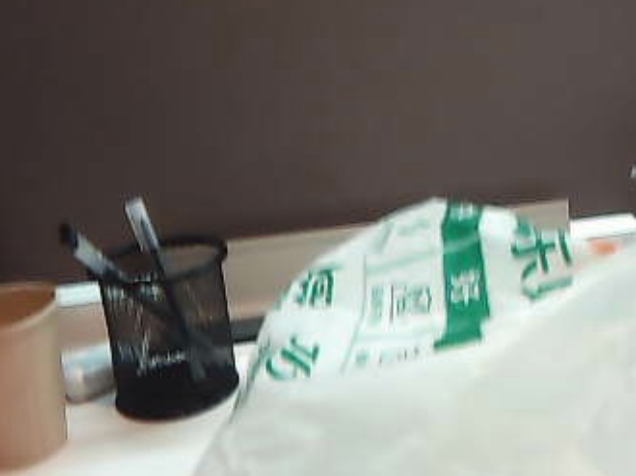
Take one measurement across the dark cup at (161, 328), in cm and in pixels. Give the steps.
Real size ≈ 7.6 cm
Endpoints: (108, 334), (227, 321)
Apparent size = sqrt((227 - 108)^2 + (334 - 321)^2) = 120 px
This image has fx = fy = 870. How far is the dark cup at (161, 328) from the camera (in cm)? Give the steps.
Distance = focal length * real size / apparent size = 870 * 7.6 / 120 = 55.1 cm
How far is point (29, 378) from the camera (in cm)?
51.6
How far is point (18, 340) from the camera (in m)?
0.504
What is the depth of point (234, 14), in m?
0.730
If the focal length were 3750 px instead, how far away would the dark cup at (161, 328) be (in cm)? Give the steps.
Distance = focal length * real size / apparent size = 3750 * 7.6 / 120 = 237.5 cm
